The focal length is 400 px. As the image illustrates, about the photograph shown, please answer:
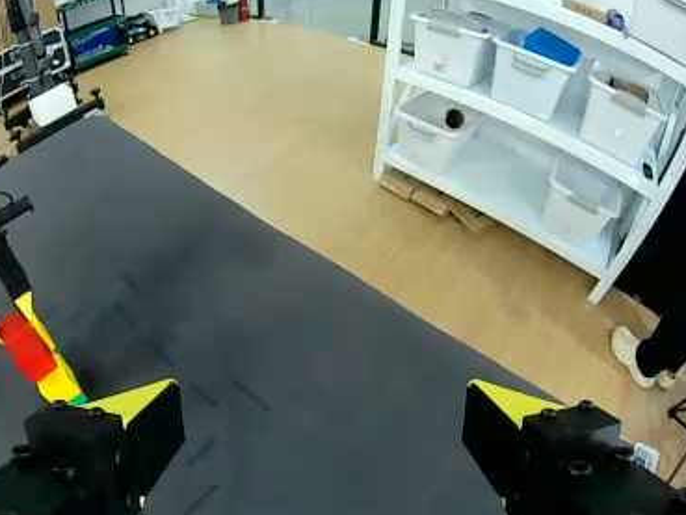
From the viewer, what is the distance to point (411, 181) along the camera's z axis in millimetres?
1712

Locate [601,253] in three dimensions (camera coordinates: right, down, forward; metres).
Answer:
(1.012, -0.009, 1.304)

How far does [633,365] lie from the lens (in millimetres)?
1090

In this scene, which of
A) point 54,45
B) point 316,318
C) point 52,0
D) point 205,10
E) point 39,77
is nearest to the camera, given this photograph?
point 316,318

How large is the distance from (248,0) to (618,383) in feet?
14.164

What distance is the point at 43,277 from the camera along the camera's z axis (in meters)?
0.428

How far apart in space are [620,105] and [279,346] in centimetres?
119.2

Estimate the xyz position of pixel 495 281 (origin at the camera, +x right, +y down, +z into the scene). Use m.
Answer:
(0.571, 0.092, 1.398)

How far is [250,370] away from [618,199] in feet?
4.604

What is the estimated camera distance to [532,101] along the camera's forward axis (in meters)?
1.123

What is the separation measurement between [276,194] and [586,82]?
1.396 meters

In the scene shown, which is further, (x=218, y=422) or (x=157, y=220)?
(x=157, y=220)

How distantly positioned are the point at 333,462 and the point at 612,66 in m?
1.644

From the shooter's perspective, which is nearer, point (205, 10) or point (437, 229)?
point (437, 229)

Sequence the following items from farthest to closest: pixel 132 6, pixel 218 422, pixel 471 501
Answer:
pixel 132 6 → pixel 218 422 → pixel 471 501

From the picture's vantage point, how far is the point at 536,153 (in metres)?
1.644

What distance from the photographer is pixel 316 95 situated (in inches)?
91.32

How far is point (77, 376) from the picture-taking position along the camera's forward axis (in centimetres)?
34.5

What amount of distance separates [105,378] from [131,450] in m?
0.354

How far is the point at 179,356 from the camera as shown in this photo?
1.246 feet

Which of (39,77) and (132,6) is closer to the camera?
(39,77)

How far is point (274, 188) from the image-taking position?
5.560ft

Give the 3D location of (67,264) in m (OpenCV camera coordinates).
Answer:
(-0.379, 0.012, 0.447)
